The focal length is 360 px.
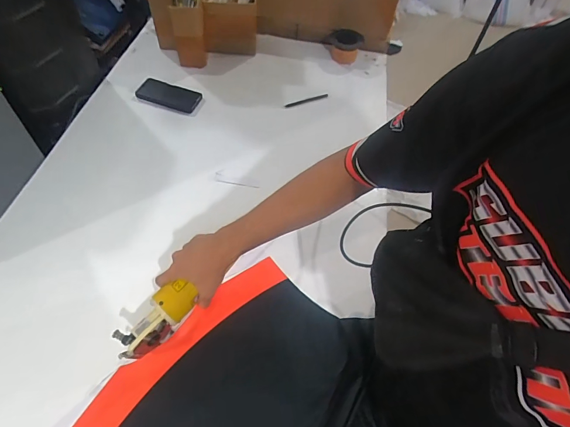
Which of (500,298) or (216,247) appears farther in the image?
(216,247)

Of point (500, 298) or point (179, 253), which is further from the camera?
point (179, 253)

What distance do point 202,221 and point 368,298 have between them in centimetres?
37.8

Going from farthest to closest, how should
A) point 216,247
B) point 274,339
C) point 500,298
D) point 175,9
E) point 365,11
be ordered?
point 365,11, point 175,9, point 274,339, point 216,247, point 500,298

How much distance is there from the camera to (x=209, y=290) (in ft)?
1.855

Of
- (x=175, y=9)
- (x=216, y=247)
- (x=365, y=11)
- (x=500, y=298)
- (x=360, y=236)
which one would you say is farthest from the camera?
(x=365, y=11)

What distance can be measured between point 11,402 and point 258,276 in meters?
0.428

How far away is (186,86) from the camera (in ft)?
3.263

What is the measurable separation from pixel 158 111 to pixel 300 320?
2.169ft

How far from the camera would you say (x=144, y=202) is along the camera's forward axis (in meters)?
0.769

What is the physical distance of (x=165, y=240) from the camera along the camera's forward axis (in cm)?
72.8

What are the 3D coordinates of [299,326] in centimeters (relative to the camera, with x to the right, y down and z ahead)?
(2.7, 20.9, 66.0)

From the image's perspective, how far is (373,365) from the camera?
0.606m

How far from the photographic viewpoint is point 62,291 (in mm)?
652

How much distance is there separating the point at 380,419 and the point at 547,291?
1.345 ft

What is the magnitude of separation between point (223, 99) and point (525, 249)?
0.879 meters

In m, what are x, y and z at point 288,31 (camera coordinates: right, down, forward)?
(0.012, -0.598, 1.166)

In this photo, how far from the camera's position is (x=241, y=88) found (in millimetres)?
1019

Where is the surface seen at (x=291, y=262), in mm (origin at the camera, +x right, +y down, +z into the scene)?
(14, 100, 717)

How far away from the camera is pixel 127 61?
3.419 feet

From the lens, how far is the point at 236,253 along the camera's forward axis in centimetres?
54.8

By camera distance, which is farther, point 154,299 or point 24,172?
point 24,172

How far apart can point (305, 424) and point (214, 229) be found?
16.09 inches
